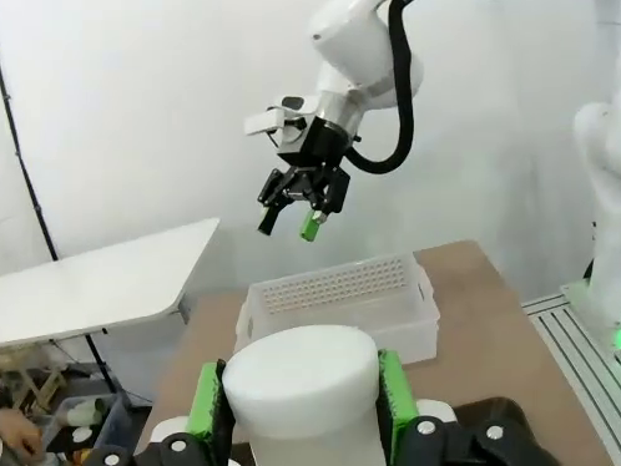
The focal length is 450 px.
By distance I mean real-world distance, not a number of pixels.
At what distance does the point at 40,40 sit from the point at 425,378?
1638 millimetres

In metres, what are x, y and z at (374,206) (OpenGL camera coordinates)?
(0.220, 0.092, -1.535)

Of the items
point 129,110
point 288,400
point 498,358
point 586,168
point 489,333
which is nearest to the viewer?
point 288,400

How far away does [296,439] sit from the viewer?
0.415 feet

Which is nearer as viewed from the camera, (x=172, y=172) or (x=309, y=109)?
(x=309, y=109)

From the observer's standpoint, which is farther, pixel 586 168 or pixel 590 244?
pixel 590 244

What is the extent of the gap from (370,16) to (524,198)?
3.912 feet

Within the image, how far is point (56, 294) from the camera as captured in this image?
1.161m

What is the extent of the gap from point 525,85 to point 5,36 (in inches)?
74.18

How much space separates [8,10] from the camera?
1282 mm

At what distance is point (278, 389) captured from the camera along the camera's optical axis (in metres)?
0.126

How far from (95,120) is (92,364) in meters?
1.189

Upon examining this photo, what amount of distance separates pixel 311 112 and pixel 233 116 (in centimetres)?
87.6

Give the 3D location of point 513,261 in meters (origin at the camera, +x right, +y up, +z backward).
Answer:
(0.770, -0.099, -1.598)

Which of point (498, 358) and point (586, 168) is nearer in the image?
point (498, 358)

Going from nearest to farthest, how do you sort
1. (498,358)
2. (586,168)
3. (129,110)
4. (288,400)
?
(288,400), (498,358), (586,168), (129,110)

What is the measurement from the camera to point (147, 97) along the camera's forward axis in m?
1.415

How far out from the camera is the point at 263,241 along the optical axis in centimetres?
159.4

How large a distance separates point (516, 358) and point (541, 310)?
13.51 inches

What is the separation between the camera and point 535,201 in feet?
4.919

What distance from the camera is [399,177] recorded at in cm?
149.4

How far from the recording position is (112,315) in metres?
0.960

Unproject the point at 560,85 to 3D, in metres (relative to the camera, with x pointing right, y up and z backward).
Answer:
(0.855, 0.508, -1.324)
